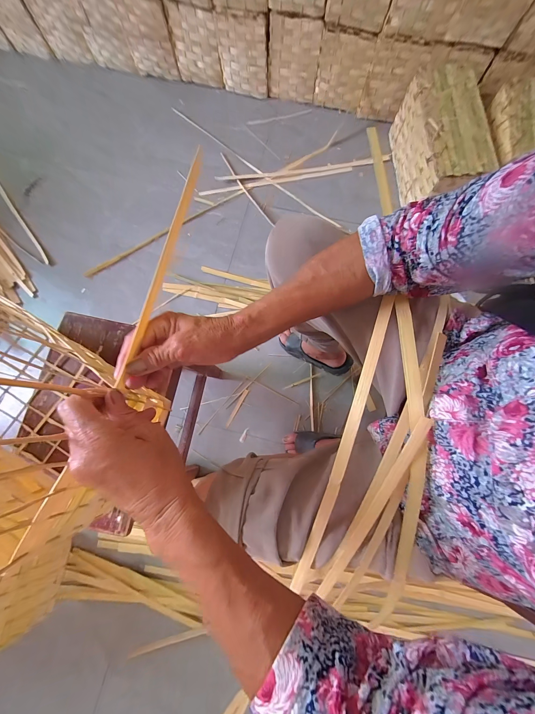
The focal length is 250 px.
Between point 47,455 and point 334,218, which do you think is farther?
point 334,218

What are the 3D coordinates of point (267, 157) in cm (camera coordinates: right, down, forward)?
(0.4, -73.3, 96.2)

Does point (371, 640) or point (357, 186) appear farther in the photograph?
point (357, 186)

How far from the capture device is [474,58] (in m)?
0.798

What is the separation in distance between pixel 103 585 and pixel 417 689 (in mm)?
842

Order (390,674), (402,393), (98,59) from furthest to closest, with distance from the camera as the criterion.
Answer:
(98,59) > (402,393) > (390,674)

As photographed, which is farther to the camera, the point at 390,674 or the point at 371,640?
the point at 371,640

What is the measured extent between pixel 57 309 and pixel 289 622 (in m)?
1.057

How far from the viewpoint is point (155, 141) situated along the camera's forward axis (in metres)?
1.025

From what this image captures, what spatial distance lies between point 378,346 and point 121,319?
82.5cm

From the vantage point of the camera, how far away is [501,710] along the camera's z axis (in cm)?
12.7

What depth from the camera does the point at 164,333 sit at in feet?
0.932

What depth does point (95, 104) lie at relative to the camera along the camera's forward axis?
1131 mm

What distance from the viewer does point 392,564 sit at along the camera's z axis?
31.2 cm

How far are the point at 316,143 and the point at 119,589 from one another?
5.577ft

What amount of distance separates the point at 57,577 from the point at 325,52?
1732 mm

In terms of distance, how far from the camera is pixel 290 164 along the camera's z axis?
3.147 feet

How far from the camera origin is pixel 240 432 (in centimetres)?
75.2

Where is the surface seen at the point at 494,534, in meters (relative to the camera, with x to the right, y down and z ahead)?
(0.217, 0.170, 0.230)

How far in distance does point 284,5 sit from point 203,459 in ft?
4.642

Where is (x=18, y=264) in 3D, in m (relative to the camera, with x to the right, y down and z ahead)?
(-0.853, -0.312, 0.883)

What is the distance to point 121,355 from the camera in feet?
0.880

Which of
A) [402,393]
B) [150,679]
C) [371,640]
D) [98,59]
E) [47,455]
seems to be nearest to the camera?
[371,640]
